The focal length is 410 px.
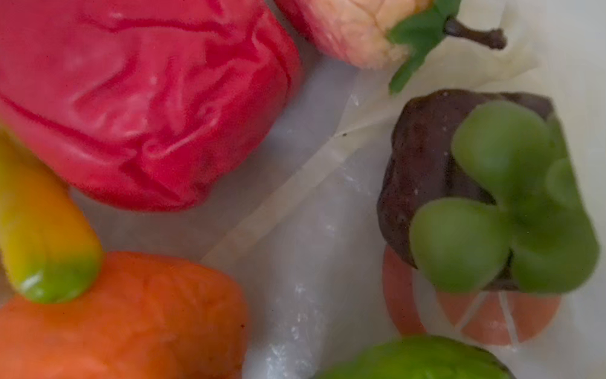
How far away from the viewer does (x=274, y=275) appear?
146 millimetres

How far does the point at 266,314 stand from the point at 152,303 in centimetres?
5.3

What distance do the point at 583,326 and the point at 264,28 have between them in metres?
0.130

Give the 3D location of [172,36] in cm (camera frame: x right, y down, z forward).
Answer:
(-2.6, -3.0, 9.2)

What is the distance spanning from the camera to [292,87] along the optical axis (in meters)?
0.112

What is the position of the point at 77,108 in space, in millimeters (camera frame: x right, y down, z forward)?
(-44, -16, 96)

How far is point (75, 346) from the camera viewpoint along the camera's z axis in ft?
0.303

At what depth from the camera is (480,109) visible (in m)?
0.082

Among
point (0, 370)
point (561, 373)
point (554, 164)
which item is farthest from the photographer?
point (561, 373)

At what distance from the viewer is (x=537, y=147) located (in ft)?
0.241

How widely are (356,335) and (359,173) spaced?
5.1 centimetres

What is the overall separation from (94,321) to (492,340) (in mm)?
112

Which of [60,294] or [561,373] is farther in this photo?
[561,373]

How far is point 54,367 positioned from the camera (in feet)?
0.297

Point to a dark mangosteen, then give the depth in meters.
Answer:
[428, 164], 0.091 meters

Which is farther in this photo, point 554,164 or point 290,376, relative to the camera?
point 290,376

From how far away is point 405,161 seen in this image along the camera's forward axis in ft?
0.323

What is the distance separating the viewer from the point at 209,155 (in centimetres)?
10.8
